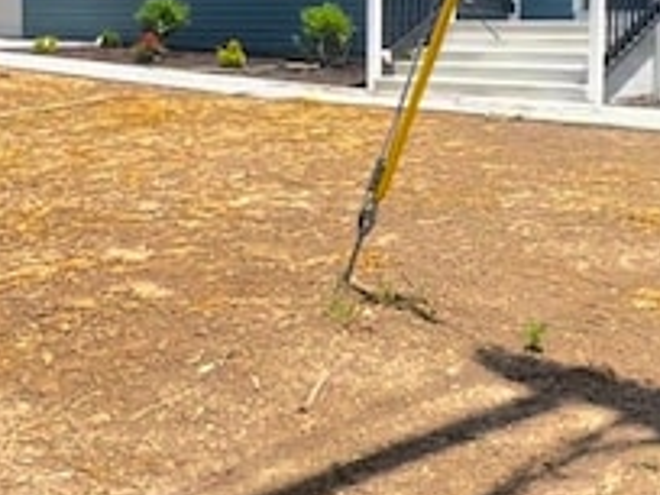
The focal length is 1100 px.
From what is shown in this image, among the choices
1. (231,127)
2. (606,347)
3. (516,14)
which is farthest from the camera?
(516,14)

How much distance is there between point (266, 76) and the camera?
39.3 ft

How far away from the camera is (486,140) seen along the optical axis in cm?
734

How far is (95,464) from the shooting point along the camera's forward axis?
110 inches

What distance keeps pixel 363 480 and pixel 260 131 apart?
5.05m

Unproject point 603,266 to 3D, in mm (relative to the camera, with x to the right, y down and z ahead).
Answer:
(1105, 80, 4386)

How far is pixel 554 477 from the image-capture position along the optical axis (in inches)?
107

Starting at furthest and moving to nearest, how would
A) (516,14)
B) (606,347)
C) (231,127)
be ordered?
(516,14) → (231,127) → (606,347)

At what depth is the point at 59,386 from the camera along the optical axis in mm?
3207

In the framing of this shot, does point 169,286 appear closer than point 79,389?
No

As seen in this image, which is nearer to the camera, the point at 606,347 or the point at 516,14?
the point at 606,347

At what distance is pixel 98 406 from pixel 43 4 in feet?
49.8

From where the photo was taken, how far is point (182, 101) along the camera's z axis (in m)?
9.25

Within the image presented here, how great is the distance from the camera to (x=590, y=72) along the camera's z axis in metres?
9.22

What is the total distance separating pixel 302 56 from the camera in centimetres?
1326

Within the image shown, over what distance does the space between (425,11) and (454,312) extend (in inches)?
318

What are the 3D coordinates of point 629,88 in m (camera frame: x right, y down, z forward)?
(2.68, -1.41, 9.55)

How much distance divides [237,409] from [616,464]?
1.01 m

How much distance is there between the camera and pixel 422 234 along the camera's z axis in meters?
4.81

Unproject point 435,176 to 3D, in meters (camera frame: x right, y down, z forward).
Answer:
(0.59, -0.40, 6.10)

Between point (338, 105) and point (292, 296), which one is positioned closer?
point (292, 296)

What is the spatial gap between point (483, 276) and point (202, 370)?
1.35 metres

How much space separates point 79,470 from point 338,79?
30.0 ft
